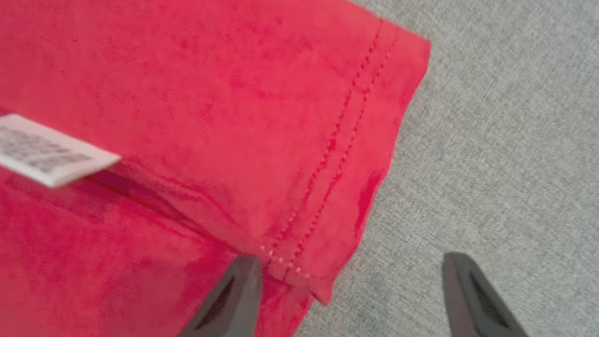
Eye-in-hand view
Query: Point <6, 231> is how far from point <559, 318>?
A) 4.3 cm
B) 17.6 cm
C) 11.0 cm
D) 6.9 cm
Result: B) 17.6 cm
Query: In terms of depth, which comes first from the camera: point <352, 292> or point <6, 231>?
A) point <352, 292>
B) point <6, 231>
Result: B) point <6, 231>
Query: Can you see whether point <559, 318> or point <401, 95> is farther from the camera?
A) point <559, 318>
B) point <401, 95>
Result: A) point <559, 318>
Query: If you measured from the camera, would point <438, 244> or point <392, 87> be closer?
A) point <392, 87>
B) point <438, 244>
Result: A) point <392, 87>
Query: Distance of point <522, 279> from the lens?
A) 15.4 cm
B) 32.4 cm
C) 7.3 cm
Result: A) 15.4 cm
